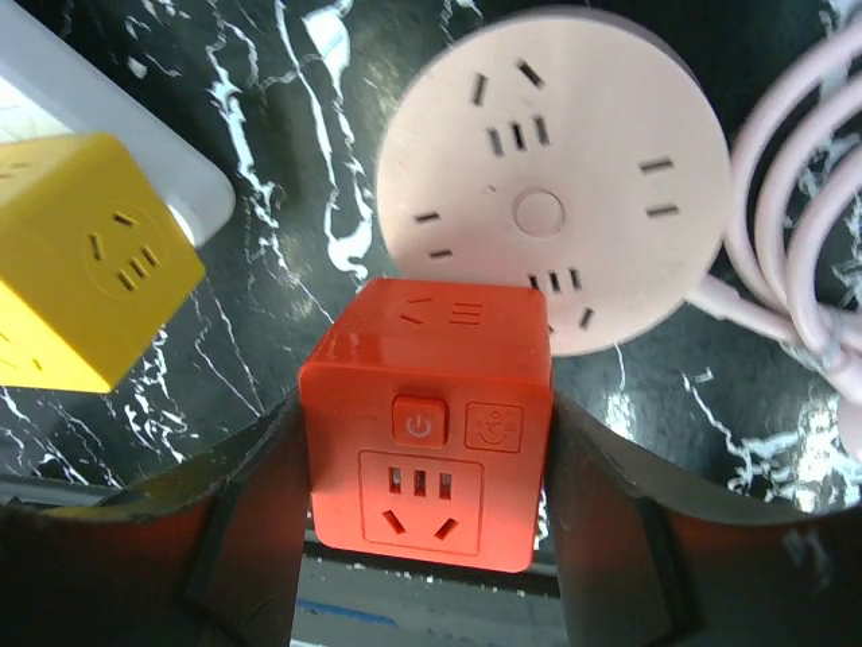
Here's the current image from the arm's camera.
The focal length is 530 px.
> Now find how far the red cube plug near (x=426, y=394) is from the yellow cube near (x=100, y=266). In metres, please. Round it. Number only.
0.11
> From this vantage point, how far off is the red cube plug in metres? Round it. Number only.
0.12
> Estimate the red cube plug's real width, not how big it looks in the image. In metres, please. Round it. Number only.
0.06
